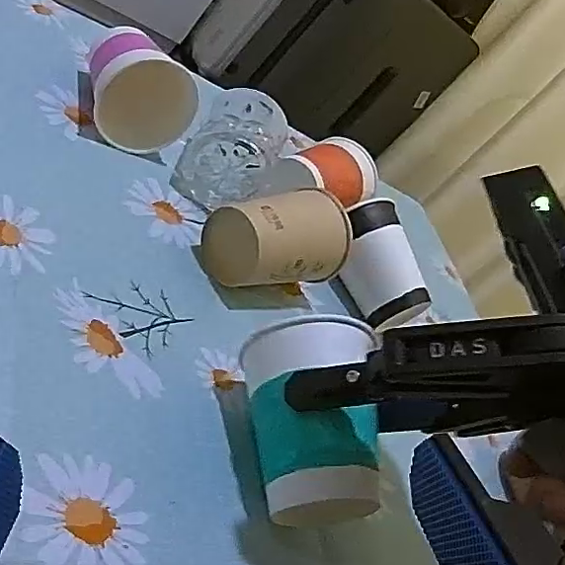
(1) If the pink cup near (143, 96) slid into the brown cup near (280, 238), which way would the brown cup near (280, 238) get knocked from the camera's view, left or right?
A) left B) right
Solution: B
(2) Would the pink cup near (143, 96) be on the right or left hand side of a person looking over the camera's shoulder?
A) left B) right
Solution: A
